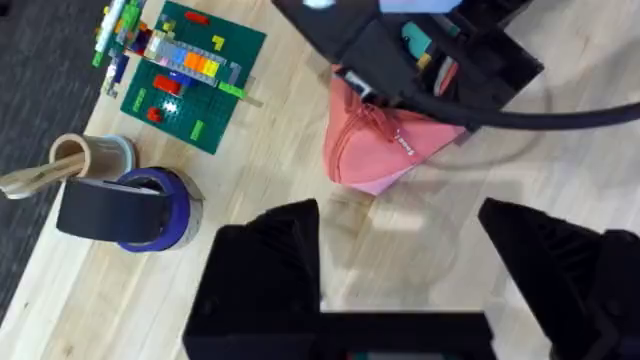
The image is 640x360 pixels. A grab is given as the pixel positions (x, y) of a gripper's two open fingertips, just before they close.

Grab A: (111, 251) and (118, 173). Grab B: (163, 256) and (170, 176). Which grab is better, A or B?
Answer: A

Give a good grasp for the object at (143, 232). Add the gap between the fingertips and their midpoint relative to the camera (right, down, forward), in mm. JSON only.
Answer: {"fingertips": [[111, 169], [115, 255]], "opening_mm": 86, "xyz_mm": [-201, 28, 359]}

